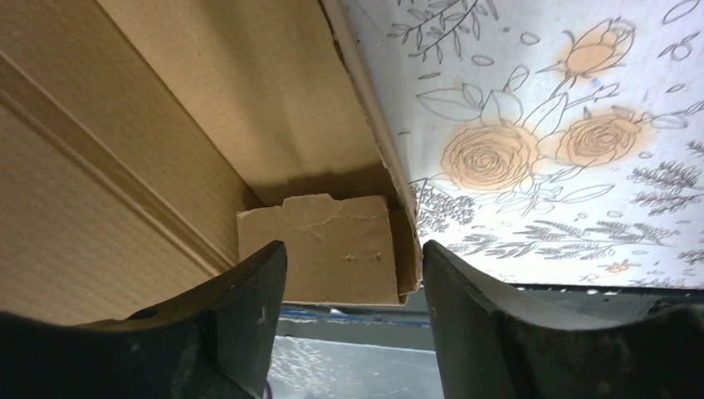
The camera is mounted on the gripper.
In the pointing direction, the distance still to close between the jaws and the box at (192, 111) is 55mm.
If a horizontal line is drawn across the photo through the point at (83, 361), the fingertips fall above it.
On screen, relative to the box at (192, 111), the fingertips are lower.
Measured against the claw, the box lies left.
